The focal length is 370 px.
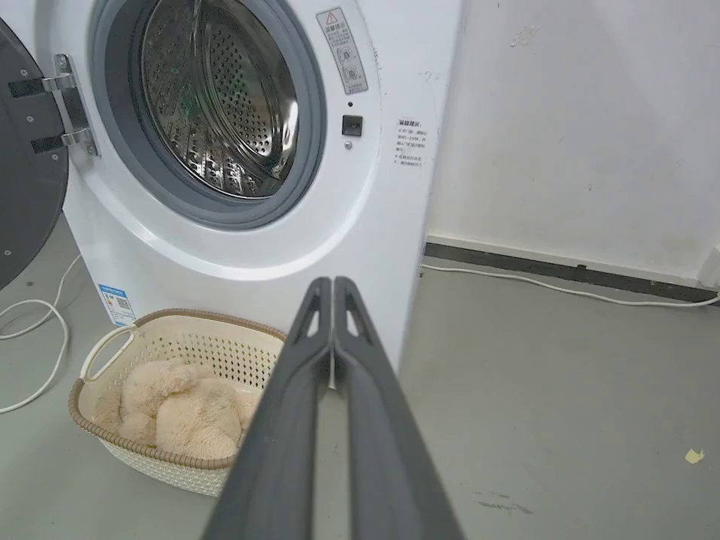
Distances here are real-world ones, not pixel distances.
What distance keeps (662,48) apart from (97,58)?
95.9 cm

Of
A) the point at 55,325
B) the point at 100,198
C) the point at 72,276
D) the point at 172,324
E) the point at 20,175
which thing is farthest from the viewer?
the point at 72,276

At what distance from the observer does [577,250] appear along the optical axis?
970 mm

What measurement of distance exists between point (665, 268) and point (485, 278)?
1.354 feet

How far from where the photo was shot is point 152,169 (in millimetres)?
526

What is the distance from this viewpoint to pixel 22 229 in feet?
1.54

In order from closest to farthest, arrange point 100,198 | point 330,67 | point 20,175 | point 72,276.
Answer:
point 330,67
point 20,175
point 100,198
point 72,276

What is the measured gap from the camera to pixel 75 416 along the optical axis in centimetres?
44.1

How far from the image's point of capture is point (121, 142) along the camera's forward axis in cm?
49.8

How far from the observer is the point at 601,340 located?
0.85 m

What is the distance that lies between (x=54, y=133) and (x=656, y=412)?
1085 mm

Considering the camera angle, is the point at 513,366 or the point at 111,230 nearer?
the point at 111,230

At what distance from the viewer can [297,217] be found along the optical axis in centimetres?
49.2

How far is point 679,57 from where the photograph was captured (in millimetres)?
714

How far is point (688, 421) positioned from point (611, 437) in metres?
0.16

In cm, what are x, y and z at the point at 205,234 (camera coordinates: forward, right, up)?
(55.1, -23.9, 5.6)

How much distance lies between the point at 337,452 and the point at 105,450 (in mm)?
377

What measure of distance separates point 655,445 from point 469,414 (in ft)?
1.00

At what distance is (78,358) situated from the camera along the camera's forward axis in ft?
2.29

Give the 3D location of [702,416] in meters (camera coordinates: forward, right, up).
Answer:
(0.697, 0.617, -0.265)

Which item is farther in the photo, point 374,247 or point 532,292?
point 532,292

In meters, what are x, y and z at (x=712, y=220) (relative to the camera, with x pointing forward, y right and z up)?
(0.857, 0.779, 0.109)
